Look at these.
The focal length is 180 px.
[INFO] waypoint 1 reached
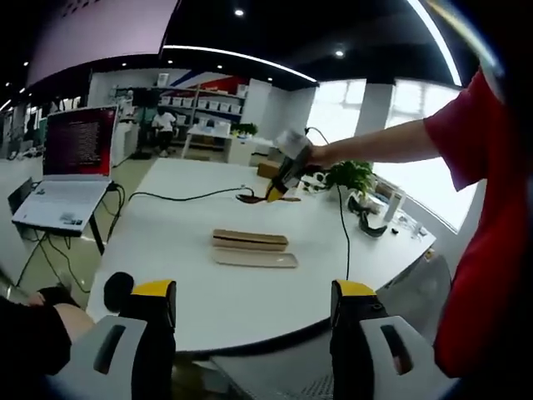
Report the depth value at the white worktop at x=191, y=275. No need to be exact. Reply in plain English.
The photo places the white worktop at x=191, y=275 at a depth of 0.37 metres.

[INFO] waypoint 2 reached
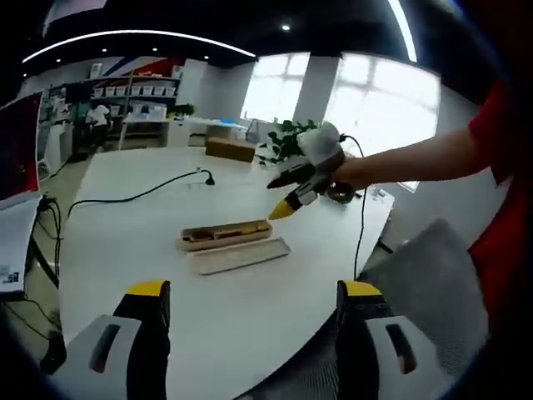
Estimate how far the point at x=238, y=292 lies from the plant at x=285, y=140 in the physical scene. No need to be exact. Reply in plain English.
The segment joining the plant at x=285, y=140 and the point at x=238, y=292 has a length of 0.98 metres.

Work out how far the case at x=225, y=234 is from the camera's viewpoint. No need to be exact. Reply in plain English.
The camera is separated from the case at x=225, y=234 by 0.42 metres.

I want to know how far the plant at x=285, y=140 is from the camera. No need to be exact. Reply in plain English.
Measured from the camera, the plant at x=285, y=140 is 1.08 metres away.

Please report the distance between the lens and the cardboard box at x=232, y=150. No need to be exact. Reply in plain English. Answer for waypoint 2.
Relative to the camera, the cardboard box at x=232, y=150 sits at a depth of 1.03 metres.

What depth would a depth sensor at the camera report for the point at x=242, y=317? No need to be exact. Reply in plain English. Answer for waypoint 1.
The point at x=242, y=317 appears at a camera distance of 0.30 metres.

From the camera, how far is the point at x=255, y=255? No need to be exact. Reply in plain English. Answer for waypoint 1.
The photo places the point at x=255, y=255 at a depth of 0.49 metres.

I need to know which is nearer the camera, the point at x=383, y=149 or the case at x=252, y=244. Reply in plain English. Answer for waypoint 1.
Between the point at x=383, y=149 and the case at x=252, y=244, the one closer to the camera is the point at x=383, y=149.

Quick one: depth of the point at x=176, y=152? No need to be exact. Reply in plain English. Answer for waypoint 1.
The estimated depth of the point at x=176, y=152 from the camera is 4.02 metres.

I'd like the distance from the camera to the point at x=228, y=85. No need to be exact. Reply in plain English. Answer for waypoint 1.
From the lens, the point at x=228, y=85 is about 5.06 metres away.

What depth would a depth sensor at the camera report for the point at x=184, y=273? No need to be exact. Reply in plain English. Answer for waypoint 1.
Seen from the camera, the point at x=184, y=273 lies at a depth of 0.36 metres.

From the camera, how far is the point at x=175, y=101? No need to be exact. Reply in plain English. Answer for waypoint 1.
The distance between the camera and the point at x=175, y=101 comes out to 4.57 metres.

